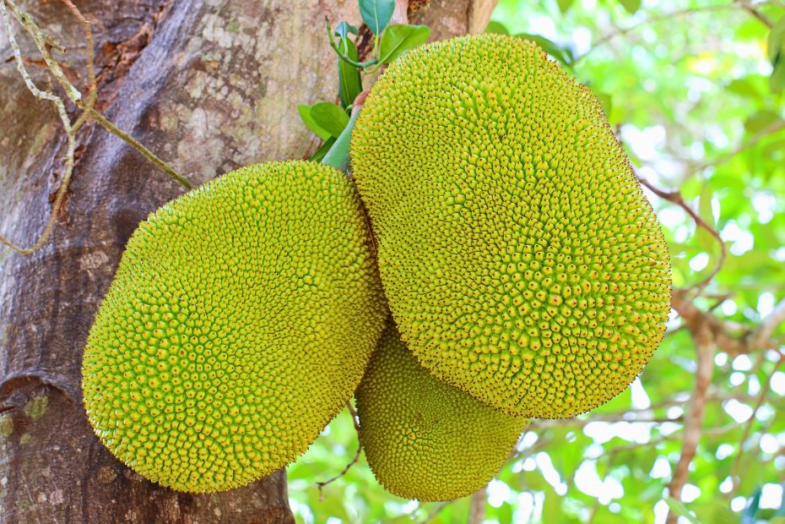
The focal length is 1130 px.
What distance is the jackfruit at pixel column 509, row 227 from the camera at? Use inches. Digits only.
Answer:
41.9
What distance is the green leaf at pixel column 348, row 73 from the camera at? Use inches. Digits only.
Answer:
49.5
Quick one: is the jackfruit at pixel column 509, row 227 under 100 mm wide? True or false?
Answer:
False.
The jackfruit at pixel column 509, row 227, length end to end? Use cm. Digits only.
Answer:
37.9
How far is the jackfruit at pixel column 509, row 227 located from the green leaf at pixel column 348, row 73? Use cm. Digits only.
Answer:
30.6
